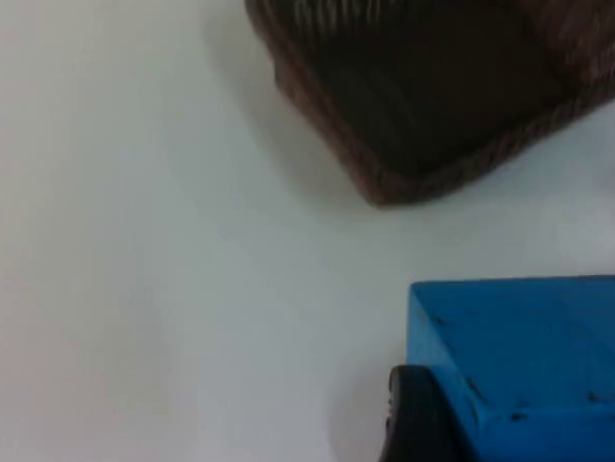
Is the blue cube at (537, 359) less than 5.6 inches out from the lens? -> yes
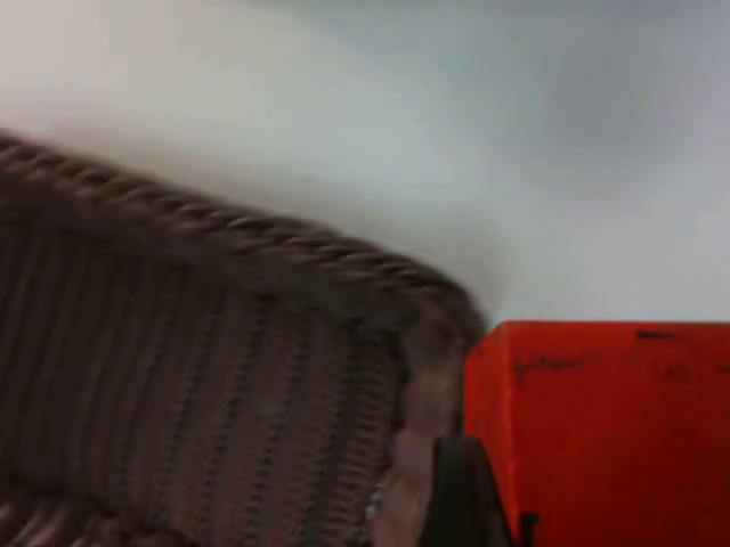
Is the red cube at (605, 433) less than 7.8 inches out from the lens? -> yes
